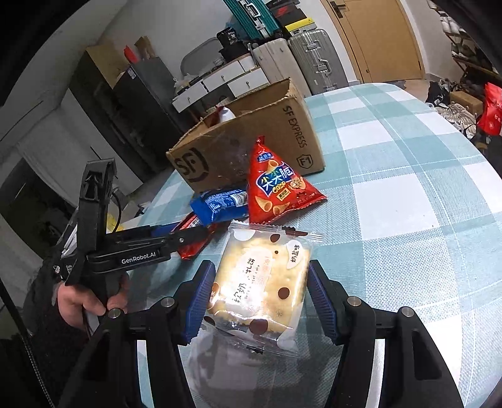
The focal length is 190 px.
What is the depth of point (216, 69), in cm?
136.5
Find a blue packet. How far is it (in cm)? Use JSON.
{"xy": [223, 204], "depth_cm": 19.9}
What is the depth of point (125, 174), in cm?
249.4
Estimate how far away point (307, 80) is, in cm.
130.1
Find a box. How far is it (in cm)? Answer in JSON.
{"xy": [211, 156], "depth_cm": 22.8}
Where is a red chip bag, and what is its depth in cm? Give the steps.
Location: (276, 191)
Edges: (249, 213), (291, 168)
Span in pixels = √((291 − 249)² + (213 − 168)²) = 62 px
Physical span ≈ 6.0 cm
Distance = focal length × physical span ÷ span in pixels = 190 × 6.0 ÷ 62 = 18.4 cm
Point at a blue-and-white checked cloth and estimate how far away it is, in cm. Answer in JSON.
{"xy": [408, 220], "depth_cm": 13.1}
